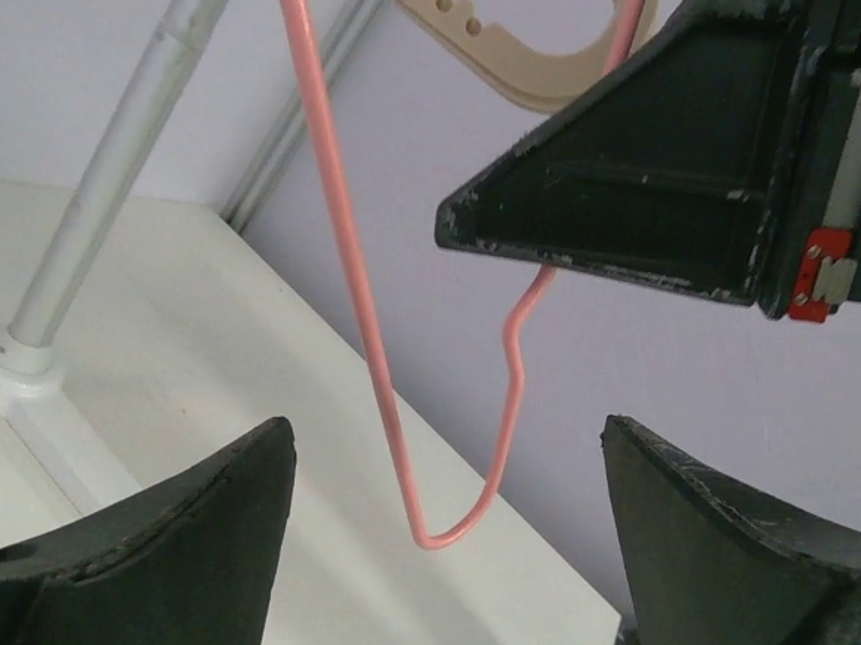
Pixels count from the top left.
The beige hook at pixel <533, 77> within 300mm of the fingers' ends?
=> yes
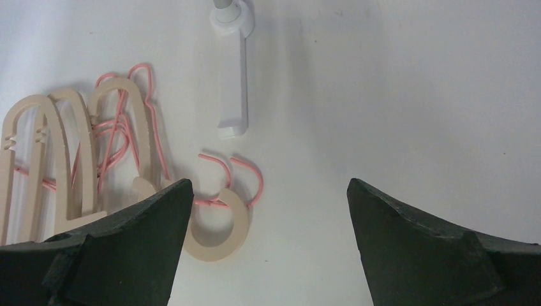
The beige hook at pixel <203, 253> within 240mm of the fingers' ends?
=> yes
